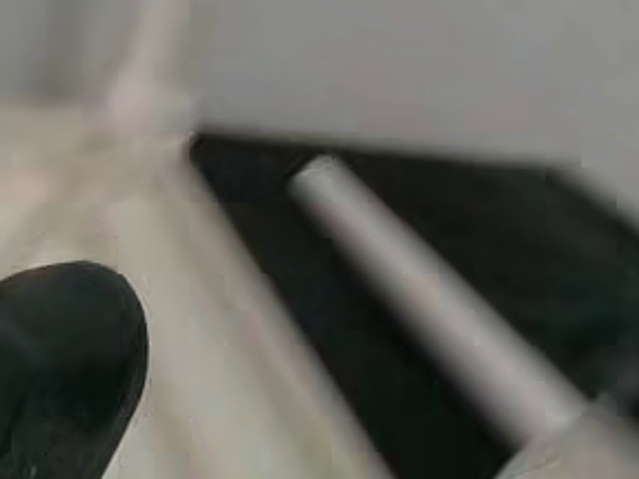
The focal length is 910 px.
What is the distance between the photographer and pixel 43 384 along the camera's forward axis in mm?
71

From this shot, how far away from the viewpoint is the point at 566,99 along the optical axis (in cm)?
80.2

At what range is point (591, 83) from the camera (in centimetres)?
80.0

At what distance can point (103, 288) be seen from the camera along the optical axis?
9.5 cm

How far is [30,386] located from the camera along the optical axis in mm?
70
